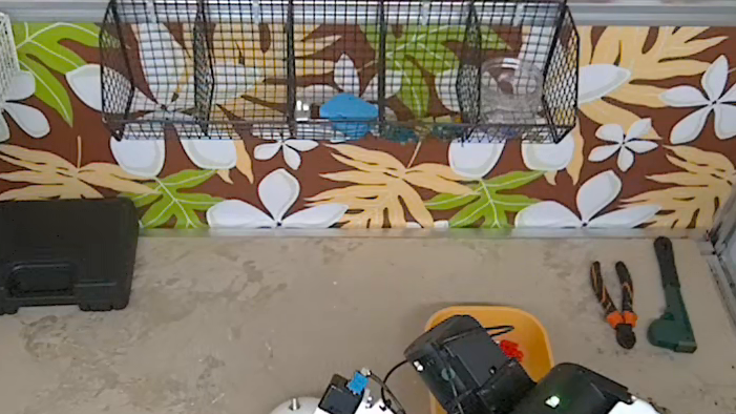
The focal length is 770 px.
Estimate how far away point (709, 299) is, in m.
1.155
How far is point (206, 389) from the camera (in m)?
1.048
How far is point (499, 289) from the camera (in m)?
1.167
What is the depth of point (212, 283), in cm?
117.4
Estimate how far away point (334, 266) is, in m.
1.197
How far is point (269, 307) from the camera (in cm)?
114.2
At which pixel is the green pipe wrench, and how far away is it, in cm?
(673, 329), 110.2 cm
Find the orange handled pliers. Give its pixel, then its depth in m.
(624, 321), 1.107 m
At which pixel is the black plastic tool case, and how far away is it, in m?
(59, 253), 1.206 m
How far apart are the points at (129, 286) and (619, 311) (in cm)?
72.4
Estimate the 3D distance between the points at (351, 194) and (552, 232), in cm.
34.4
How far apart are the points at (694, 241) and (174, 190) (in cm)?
84.4
